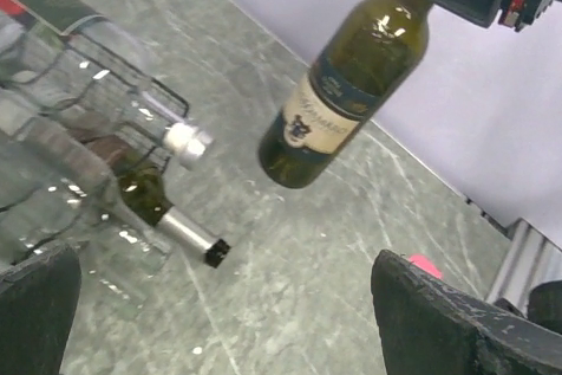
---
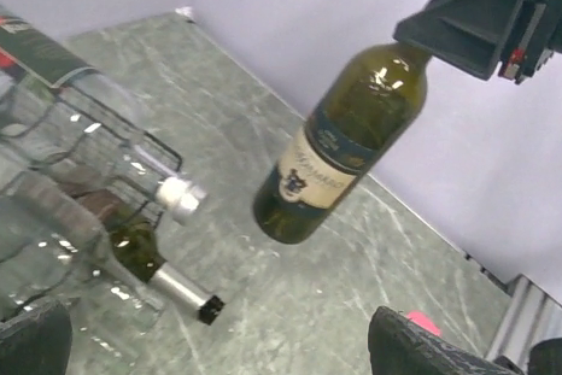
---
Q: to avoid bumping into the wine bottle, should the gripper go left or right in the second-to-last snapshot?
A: left
